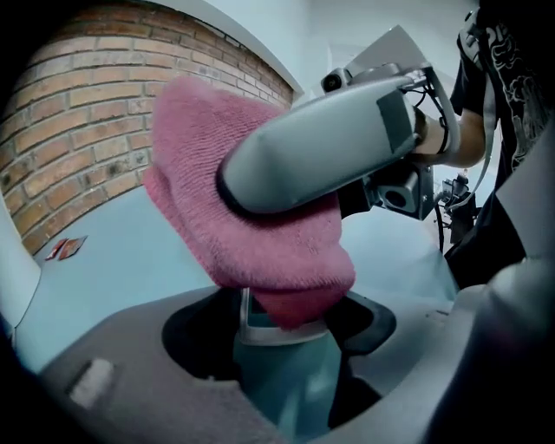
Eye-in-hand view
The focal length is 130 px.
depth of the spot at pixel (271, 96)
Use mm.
796 millimetres.

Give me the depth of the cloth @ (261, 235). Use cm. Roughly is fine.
6 centimetres.

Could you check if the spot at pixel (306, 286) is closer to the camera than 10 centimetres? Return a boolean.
True

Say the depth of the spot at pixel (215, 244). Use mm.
52 millimetres.

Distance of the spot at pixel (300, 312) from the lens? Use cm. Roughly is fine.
6 centimetres.

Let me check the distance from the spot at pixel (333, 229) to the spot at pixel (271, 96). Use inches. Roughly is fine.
47 inches.

